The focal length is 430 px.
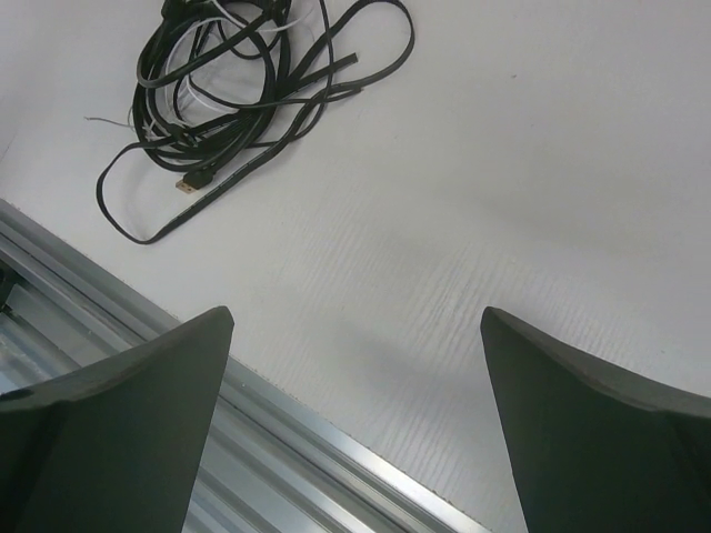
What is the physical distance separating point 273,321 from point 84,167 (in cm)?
24.4

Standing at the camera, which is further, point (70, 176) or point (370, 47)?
point (70, 176)

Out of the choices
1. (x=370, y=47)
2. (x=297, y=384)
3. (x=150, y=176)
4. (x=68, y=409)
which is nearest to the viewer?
(x=68, y=409)

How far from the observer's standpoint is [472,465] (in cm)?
26.1

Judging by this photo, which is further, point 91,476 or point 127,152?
point 127,152

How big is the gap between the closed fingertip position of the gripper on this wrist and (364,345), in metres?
0.15

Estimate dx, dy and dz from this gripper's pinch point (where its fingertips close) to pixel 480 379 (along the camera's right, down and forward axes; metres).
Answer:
(0.076, 0.054, 0.118)

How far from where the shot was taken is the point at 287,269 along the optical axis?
31.8cm

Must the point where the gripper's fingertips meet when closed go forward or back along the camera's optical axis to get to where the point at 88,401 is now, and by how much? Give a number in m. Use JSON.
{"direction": "back", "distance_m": 0.076}

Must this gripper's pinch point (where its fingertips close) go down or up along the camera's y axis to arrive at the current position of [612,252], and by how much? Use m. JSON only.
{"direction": "up", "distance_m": 0.024}

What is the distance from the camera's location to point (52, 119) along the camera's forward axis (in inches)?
16.45

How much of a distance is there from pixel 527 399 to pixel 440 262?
0.588 ft

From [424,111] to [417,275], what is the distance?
117mm

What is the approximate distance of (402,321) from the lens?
287 millimetres

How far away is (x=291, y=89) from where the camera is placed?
336 mm

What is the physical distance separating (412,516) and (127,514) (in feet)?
0.74

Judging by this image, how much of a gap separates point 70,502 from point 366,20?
35.1 centimetres

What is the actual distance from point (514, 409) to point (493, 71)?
0.829 feet

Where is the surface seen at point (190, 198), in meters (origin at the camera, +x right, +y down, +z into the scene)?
(-0.139, -0.053, 0.354)

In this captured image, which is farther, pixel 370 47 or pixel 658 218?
pixel 370 47

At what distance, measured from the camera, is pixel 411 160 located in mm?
305

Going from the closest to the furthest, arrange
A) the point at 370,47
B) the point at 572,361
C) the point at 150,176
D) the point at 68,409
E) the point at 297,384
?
the point at 68,409, the point at 572,361, the point at 297,384, the point at 370,47, the point at 150,176

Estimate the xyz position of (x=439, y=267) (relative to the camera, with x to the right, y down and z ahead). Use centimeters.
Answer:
(5.2, 0.2, 28.6)

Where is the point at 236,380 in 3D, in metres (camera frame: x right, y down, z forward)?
(-0.091, 0.086, 0.318)

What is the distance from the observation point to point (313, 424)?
294 millimetres

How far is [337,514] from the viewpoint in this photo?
0.28 meters

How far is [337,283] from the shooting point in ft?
1.00
